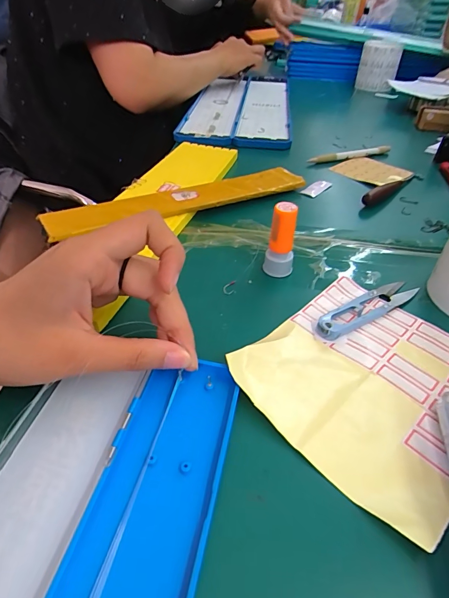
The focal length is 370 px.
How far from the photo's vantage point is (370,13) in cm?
166.4

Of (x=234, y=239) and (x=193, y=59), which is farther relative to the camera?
(x=193, y=59)

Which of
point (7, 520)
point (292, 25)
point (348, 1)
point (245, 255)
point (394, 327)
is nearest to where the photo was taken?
point (7, 520)

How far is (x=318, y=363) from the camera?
9.48 inches

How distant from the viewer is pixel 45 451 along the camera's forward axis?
193mm

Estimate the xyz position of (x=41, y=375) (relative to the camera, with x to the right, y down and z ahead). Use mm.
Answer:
(-95, 40, 193)

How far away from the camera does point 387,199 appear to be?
0.433 metres

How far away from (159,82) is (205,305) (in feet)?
1.849

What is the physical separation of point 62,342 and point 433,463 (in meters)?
0.203

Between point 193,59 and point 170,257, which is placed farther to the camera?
point 193,59

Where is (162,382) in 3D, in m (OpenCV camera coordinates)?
(-0.037, 0.049, 0.220)

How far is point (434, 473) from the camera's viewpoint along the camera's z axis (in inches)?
7.51

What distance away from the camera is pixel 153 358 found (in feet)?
0.691

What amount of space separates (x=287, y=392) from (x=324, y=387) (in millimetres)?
24

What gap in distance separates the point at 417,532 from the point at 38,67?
86.2 centimetres

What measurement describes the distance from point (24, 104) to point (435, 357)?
2.734 ft

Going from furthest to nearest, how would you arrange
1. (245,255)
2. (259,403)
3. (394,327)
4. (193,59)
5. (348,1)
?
(348,1) > (193,59) > (245,255) > (394,327) > (259,403)

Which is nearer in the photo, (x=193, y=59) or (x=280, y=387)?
(x=280, y=387)

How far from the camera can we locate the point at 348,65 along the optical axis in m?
1.088

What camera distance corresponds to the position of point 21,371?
0.190 m

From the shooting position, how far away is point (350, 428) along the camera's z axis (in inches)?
8.19

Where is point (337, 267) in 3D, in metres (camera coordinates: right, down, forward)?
(0.101, -0.029, 0.333)

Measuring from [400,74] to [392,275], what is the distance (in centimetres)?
75.3
